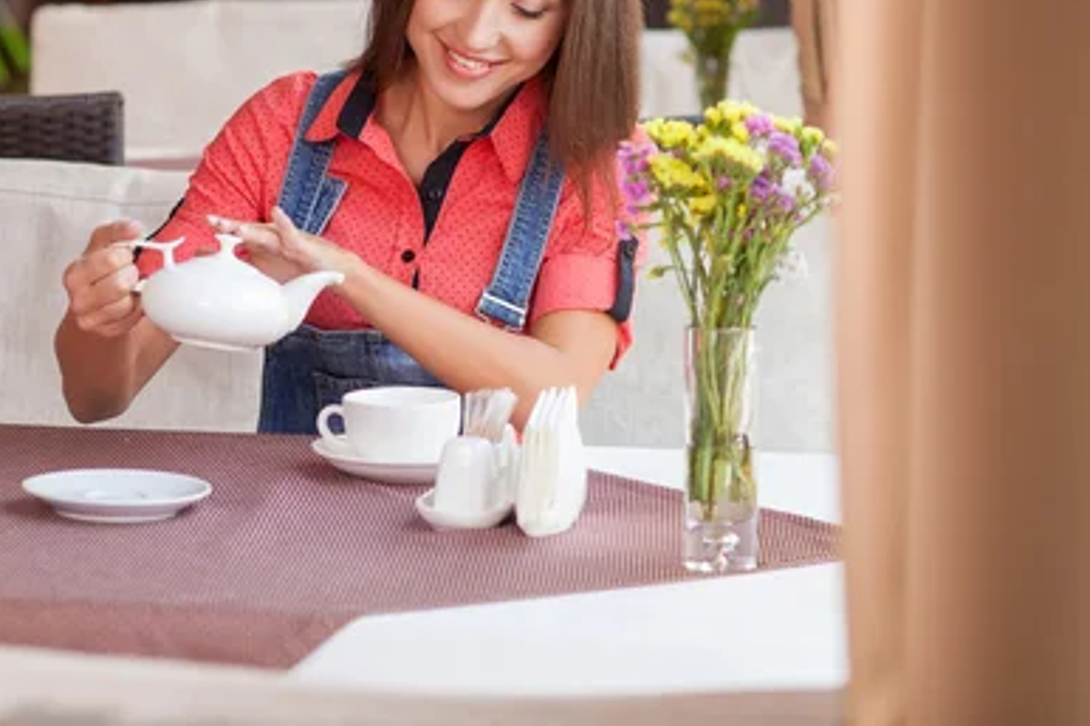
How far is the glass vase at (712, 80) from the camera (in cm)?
445.3
